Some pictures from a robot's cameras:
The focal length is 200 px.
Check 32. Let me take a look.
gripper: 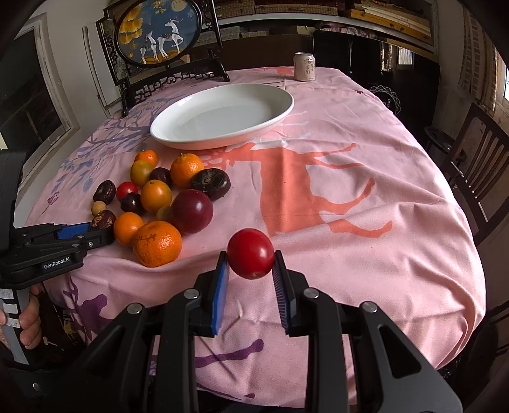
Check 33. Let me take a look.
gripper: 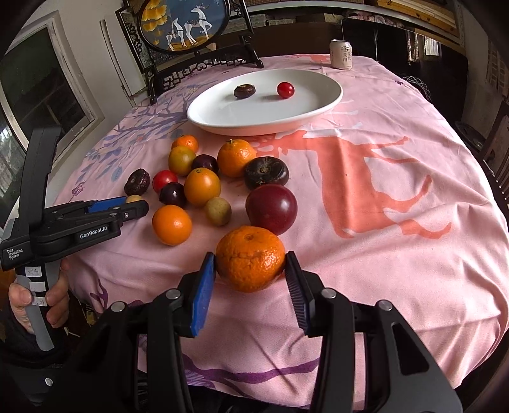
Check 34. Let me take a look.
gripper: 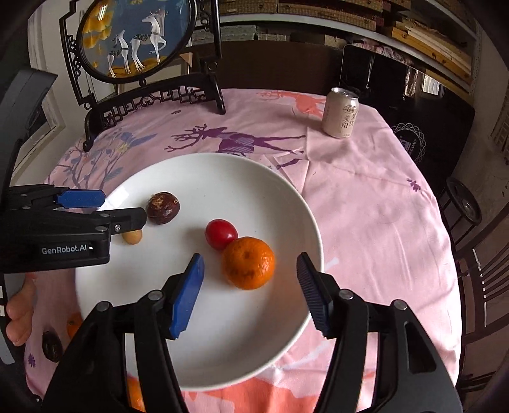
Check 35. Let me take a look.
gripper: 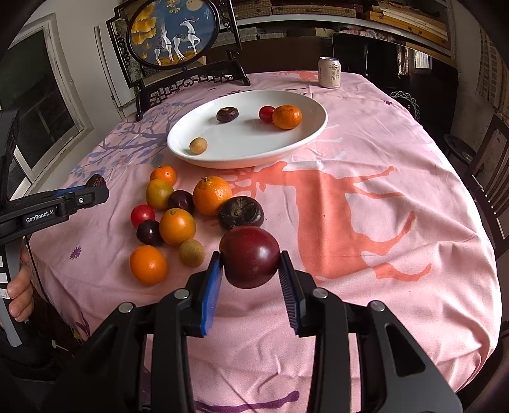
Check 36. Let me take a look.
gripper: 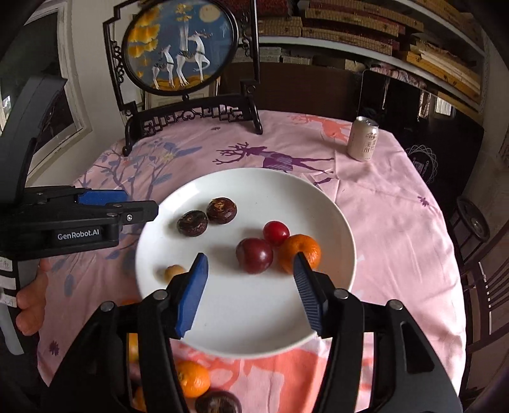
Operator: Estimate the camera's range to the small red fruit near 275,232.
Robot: 21.9 centimetres
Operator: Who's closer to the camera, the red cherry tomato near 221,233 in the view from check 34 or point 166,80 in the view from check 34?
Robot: The red cherry tomato near 221,233 in the view from check 34
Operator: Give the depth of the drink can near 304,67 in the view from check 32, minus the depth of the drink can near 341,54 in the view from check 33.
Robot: 7.4 centimetres
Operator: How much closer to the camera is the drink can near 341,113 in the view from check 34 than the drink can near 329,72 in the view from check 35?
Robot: 11.0 centimetres
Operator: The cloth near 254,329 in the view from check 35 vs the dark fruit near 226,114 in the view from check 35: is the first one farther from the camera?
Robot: No
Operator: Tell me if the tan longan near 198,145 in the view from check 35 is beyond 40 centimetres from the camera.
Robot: No
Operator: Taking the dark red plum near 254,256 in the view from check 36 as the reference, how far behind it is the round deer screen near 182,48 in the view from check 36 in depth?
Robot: 15.0 centimetres
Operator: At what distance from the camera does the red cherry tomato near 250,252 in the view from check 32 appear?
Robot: 10.6 centimetres
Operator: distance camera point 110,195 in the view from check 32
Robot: 22.1 centimetres
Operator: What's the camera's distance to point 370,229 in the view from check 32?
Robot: 14.7 centimetres
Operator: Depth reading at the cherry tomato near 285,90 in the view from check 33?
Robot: 27.9 centimetres
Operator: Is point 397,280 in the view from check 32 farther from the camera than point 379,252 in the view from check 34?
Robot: No
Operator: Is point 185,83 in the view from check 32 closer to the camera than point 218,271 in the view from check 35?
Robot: No
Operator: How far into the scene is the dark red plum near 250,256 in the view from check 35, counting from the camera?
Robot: 10.6 centimetres
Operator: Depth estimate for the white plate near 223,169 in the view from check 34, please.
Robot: 23.7 centimetres
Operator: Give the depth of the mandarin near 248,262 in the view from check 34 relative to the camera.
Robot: 14.8 centimetres
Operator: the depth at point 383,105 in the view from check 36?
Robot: 76.9 centimetres
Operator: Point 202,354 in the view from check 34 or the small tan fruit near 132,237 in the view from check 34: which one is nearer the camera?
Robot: Point 202,354 in the view from check 34
